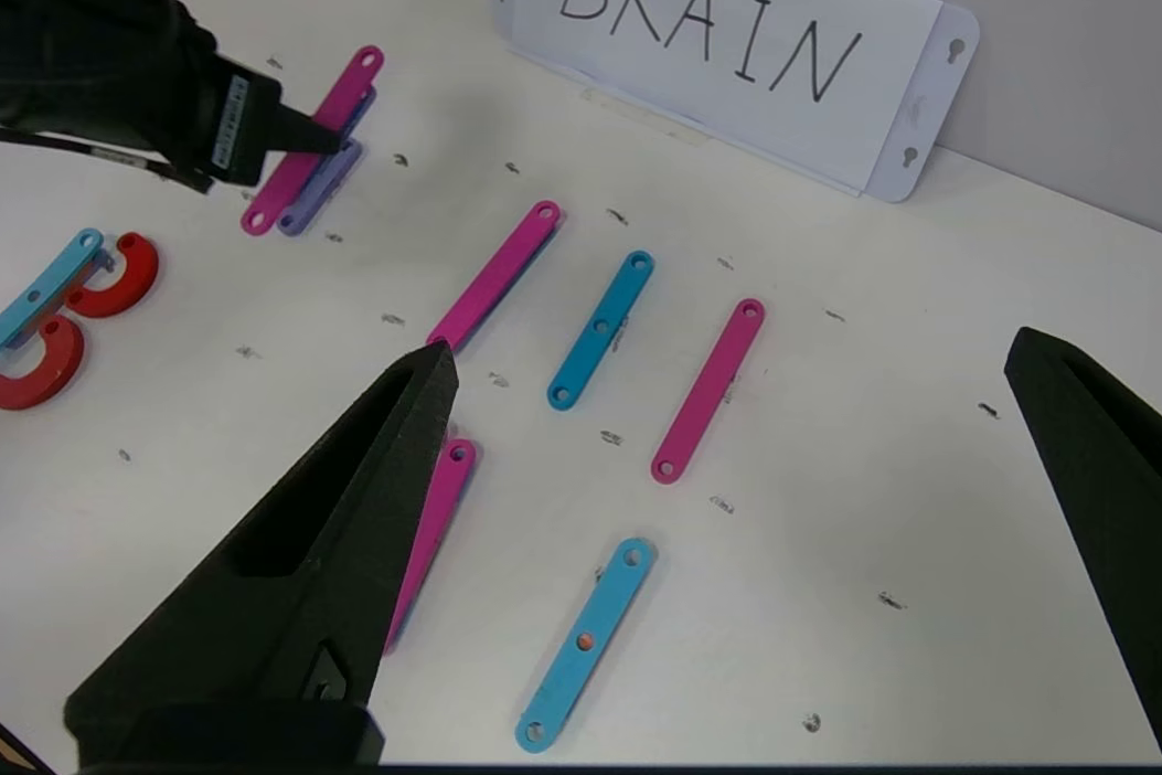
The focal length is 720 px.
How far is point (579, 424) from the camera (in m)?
0.436
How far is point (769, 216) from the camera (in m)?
0.481
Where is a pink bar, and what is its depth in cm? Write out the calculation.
Pixel: (727, 357)
Edge pixels: (660, 481), (757, 300)
Apparent size = √((757 − 660)² + (481 − 300)²) = 205 px
Physical size ≈ 12.9 cm
Depth = focal length × physical size ÷ apparent size = 720 × 12.9 ÷ 205 = 45.3 cm
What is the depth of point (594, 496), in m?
0.419
